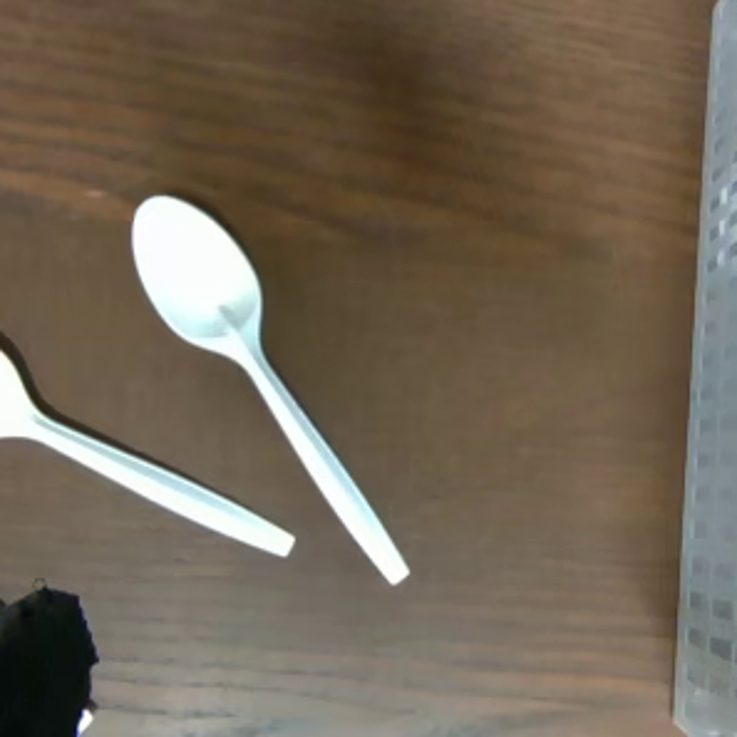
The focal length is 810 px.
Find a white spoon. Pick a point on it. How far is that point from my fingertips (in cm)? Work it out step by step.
Where the fingertips would meet: pixel (450, 636), depth ~ 9.5 cm
White spoon: pixel (194, 271), depth ~ 30.5 cm
Forward = object depth - fingertip depth = 30.5 - 9.5 = 21.0 cm
Right of the fingertips ~ -9.9 cm
Down from the fingertips ~ -6.4 cm
Total distance = sqrt(forward**2 + right**2 + down**2) = sqrt(21.0**2 + (-9.9)**2 + (-6.4)**2) = 24.1 cm
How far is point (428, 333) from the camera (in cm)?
32.4
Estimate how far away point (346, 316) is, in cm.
31.9
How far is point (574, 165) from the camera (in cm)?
34.9
